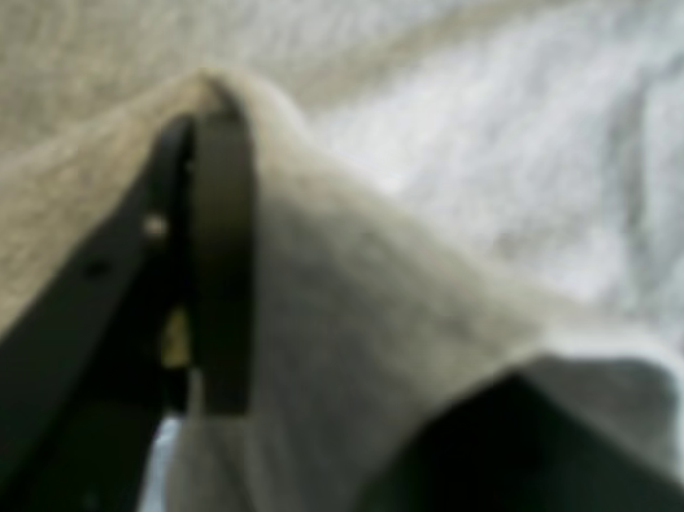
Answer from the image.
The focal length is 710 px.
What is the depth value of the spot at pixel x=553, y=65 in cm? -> 19.0cm
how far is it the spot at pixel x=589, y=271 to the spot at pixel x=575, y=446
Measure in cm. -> 12.5cm
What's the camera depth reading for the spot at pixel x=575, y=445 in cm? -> 6.8cm
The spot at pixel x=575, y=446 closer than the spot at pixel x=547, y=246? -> yes
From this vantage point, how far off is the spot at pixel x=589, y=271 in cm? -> 18.5cm
